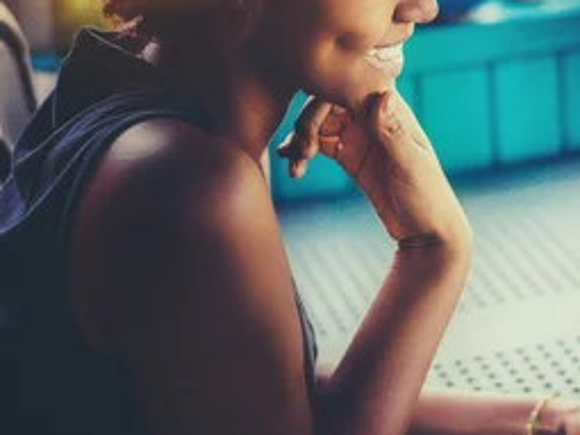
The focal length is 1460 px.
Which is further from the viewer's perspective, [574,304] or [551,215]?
[551,215]

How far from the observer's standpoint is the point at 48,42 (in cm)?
211

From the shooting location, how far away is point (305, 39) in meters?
1.13

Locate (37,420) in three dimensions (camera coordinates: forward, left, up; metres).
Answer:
(1.07, 0.18, -0.14)

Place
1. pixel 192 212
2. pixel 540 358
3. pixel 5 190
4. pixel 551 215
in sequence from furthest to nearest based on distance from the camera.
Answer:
1. pixel 551 215
2. pixel 540 358
3. pixel 5 190
4. pixel 192 212

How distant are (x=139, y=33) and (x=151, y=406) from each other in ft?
1.07

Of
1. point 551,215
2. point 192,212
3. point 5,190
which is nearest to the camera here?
point 192,212

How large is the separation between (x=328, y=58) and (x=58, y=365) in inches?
12.2

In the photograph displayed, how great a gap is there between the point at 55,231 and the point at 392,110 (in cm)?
33

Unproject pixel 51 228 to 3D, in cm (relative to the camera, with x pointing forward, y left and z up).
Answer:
(105, 17, -1)

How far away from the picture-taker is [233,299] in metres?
0.99

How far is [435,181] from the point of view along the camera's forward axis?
1.23 meters

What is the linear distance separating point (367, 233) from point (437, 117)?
27 cm

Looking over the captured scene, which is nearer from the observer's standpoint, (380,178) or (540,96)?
(380,178)

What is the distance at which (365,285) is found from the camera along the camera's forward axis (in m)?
1.70

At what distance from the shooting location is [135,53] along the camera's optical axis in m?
1.20

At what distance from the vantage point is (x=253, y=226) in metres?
1.01

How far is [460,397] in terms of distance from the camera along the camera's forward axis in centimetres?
132

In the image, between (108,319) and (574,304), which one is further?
(574,304)

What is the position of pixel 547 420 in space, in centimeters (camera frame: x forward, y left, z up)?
(127, -22, -18)

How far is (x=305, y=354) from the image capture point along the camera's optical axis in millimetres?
1176

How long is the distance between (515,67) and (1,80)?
72 cm

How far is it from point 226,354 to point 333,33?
28 cm
